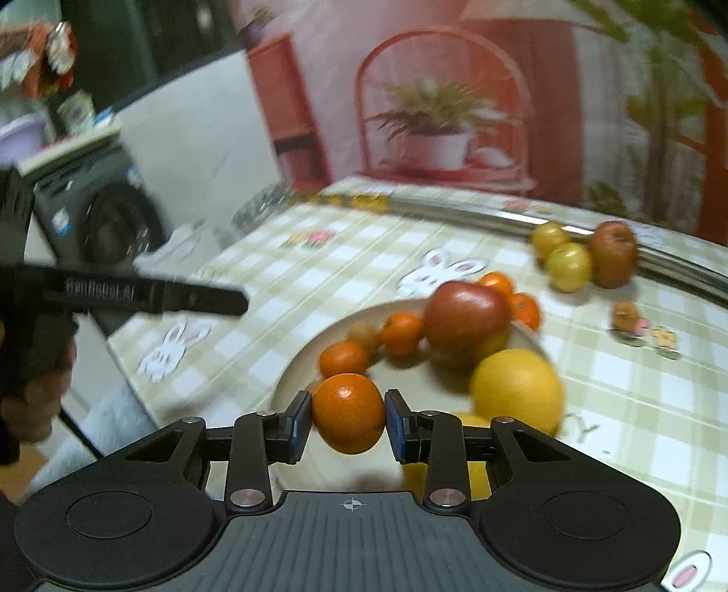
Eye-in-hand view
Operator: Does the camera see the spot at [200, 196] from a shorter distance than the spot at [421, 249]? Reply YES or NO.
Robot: NO
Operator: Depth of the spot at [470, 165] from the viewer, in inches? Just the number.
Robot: 27.0
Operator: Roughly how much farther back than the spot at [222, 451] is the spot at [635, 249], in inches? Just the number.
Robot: 6.2
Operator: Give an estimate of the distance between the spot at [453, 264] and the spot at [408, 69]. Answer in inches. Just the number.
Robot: 21.2
